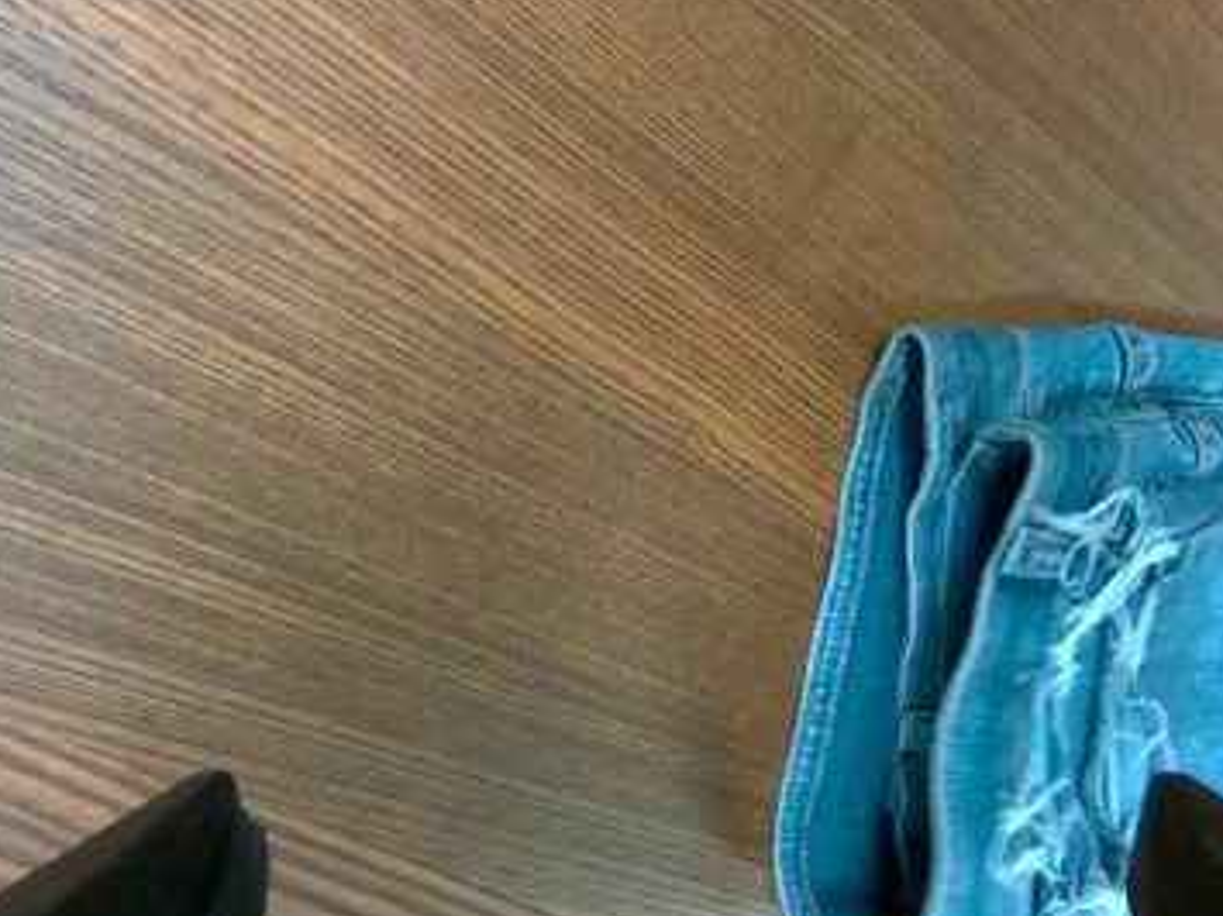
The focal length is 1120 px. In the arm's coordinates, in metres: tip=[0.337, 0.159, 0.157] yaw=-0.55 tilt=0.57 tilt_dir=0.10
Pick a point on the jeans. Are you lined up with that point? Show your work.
Jeans: at (1207, 563)
Going straight down, the gripper lands at: (337, 497)
Gap right in the picture ≈ 0.261 m
Gap up in the picture ≈ -0.037 m
Picture right, in the arm's axes = (cos(yaw), sin(yaw)) = (cos(-0.55), sin(-0.55)) = (0.853, -0.523)
Picture up, in the arm's axes = (-sin(yaw), cos(yaw)) = (0.523, 0.853)
Move = gap right · picture right + gap up · picture up = 0.261 · (0.853, -0.523) + (-0.037) · (0.523, 0.853) = (0.203, -0.168) m
Target = tip + move = (0.337, 0.159) + (0.203, -0.168) = (0.540, -0.009) m
Distance to move = √(0.203² + (-0.168)²) = 0.264 m
Lined up (within 0.02 m)? 0.264 ≥ 0.02, so no
